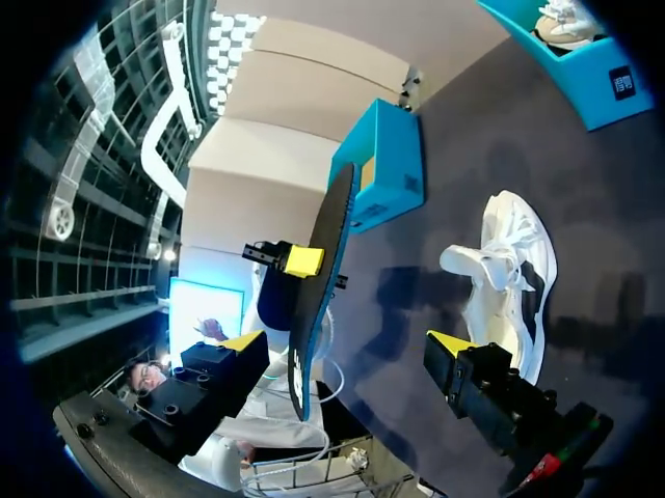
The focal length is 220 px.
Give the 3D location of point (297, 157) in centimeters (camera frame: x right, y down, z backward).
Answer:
(-43.7, -87.4, -177.5)

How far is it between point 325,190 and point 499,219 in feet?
5.338

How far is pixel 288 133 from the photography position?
186.4 cm

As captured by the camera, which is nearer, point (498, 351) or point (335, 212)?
point (498, 351)

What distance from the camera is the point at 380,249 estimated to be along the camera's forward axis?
0.643m

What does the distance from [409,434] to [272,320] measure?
417mm

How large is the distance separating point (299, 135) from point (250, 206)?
2.976 feet

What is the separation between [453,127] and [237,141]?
183.8 centimetres

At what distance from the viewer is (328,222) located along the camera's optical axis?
194 mm

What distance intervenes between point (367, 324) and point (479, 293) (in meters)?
0.463

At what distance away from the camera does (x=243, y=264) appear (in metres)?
1.784

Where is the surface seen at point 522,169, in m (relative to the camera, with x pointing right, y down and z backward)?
(0.285, -0.139, -0.250)

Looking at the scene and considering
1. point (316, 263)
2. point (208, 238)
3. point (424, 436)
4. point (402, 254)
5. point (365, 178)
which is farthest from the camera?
point (208, 238)

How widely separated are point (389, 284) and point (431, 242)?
0.177 meters

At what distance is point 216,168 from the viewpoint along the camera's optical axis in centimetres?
140.4

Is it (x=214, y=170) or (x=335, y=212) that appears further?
(x=214, y=170)

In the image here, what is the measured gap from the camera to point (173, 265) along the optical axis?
193.31 inches

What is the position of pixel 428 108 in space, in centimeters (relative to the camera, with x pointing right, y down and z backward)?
(23.4, -42.1, -49.1)

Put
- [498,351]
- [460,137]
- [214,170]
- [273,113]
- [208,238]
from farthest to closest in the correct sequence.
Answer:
[273,113] > [208,238] > [214,170] > [460,137] > [498,351]

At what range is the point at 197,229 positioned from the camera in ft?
5.121

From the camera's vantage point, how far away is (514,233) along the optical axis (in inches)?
7.88

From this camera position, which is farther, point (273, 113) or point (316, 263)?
point (273, 113)

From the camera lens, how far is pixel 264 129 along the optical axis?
1765mm
